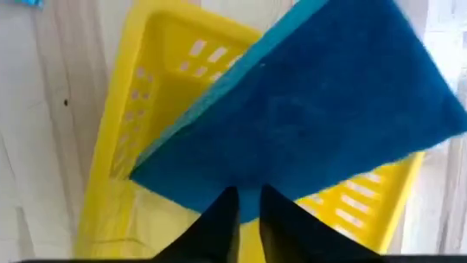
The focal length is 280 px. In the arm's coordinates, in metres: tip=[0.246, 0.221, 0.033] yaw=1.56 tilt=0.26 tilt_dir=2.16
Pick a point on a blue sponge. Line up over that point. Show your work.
Blue sponge: pixel (316, 112)
Going straight down, the gripper lands at: (227, 168)
Gap right in the image ≈ 0.013 m
Gap up in the image ≈ 0.035 m
Image right, in the arm's axes = (cos(yaw), sin(yaw)) = (cos(1.56), sin(1.56)) = (0.011, 1.000)
Image up, in the arm's axes = (-sin(yaw), cos(yaw)) = (-1.000, 0.011)
Move = gap right × image right + gap up × image up = 0.013 × (0.011, 1.000) + 0.035 × (-1.000, 0.011) = (-0.035, 0.013) m
Goal = tip + move = (0.246, 0.221) + (-0.035, 0.013) = (0.211, 0.234) m
Length of the move = √((-0.035)² + 0.013²) = 0.037 m
Lined up to begin with (within 0.02 m)? 0.037 ≥ 0.02, so no
